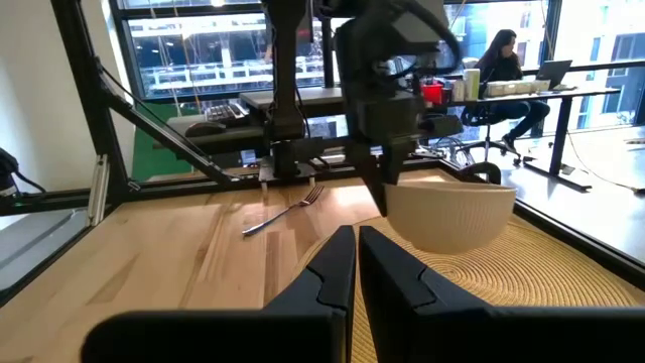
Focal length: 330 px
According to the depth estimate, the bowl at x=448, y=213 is 12.0 in from the camera.
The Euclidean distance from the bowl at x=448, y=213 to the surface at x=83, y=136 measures 143.5 in.
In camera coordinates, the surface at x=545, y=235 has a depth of 18.3 in.
